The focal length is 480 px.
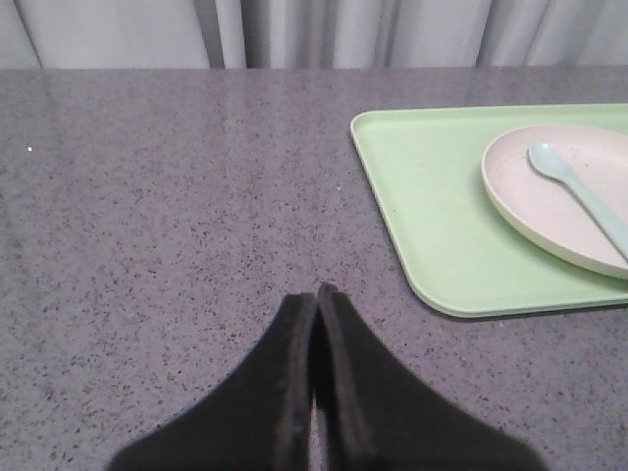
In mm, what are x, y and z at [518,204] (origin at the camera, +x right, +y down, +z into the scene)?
(172, -9, 412)

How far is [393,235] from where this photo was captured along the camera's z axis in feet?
1.183

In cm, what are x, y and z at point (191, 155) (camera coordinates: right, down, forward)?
(-11.5, -5.6, 45.4)

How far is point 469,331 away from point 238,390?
0.273m

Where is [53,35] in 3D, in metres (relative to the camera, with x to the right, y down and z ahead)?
(-0.294, -0.202, 0.550)

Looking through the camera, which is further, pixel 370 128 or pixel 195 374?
pixel 370 128

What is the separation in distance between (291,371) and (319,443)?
197mm

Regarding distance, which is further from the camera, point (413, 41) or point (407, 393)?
point (413, 41)

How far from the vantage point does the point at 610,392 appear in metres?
0.286

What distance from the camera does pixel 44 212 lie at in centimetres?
38.1

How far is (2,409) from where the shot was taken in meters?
0.260

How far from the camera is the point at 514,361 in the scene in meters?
0.299

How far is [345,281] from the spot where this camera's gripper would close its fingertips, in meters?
0.227

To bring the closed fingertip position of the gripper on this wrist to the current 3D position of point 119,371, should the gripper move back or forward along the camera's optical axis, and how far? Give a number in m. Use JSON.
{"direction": "forward", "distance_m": 0.164}

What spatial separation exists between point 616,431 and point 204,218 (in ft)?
0.996

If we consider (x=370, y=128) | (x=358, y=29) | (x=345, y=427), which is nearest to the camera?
(x=345, y=427)

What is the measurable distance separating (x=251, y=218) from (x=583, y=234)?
0.862 feet

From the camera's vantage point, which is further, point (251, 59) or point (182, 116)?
point (251, 59)

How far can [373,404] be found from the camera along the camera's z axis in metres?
0.066

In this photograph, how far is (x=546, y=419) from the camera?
272mm

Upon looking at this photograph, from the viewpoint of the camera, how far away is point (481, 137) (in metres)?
0.501

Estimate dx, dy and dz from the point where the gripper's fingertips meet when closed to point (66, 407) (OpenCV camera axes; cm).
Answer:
(-13.3, 7.0, 14.6)

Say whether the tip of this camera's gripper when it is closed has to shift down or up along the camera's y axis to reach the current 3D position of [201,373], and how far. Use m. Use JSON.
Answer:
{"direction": "down", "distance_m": 0.058}

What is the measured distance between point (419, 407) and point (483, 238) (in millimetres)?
338

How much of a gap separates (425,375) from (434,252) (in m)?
0.106

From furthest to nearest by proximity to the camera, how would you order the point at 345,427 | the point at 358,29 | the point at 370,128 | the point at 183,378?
the point at 358,29 → the point at 370,128 → the point at 183,378 → the point at 345,427

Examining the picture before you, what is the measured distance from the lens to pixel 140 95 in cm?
53.6
